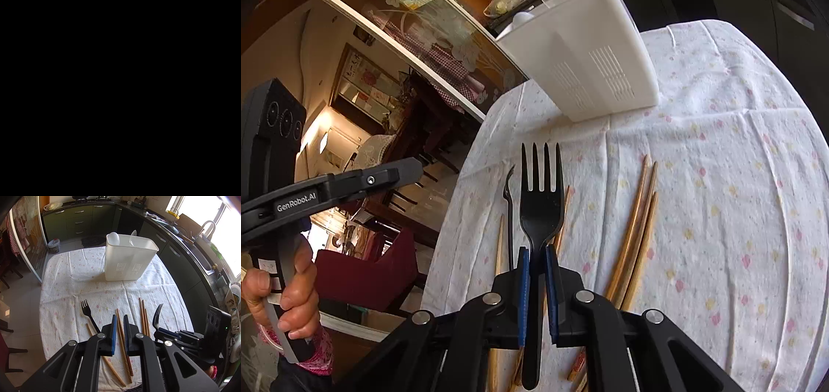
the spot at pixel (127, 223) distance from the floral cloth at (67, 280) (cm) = 123.6
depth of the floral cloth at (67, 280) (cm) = 30.6
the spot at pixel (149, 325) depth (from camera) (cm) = 29.1
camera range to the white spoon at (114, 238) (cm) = 22.3
